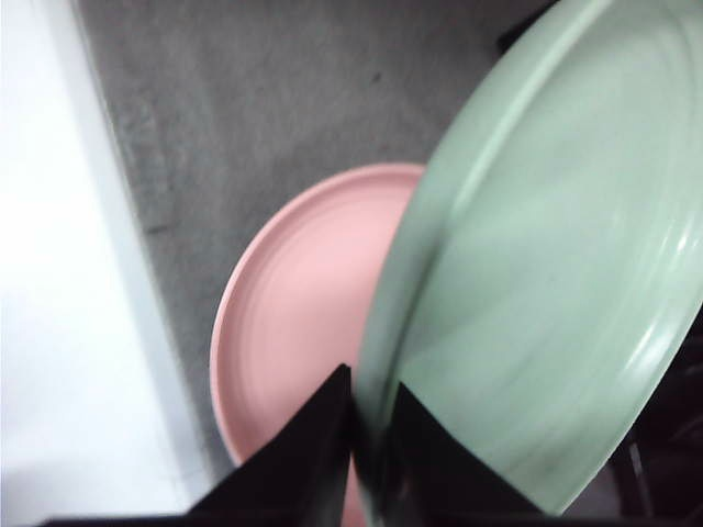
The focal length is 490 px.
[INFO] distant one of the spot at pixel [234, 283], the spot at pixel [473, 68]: The spot at pixel [473, 68]
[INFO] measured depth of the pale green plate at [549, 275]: 15.9 cm
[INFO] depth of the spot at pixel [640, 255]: 18.8 cm
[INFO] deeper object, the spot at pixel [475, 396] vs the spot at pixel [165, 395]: The spot at pixel [165, 395]
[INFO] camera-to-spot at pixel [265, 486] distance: 7.2 cm
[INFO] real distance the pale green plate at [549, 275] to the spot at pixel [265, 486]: 11.8 cm
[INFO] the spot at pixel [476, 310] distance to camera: 14.1 cm
